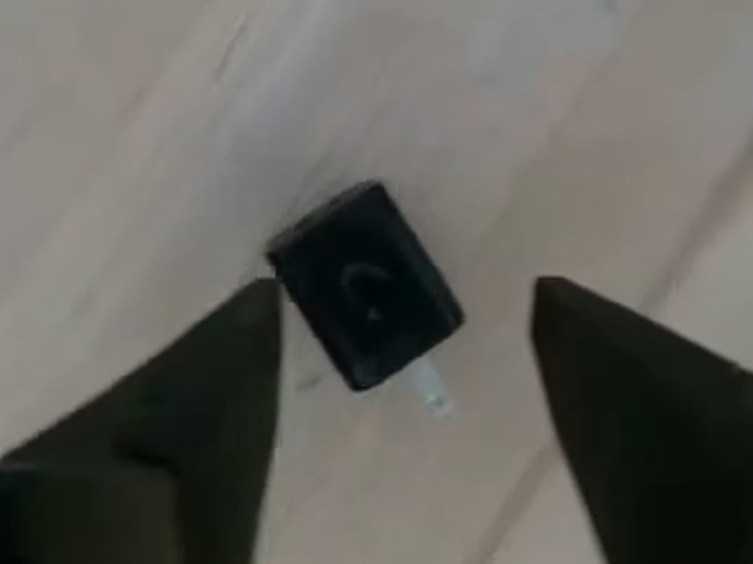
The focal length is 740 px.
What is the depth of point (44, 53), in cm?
18.8
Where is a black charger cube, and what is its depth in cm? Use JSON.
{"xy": [353, 264], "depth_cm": 16.9}
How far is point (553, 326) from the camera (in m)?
0.097
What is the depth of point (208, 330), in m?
0.086
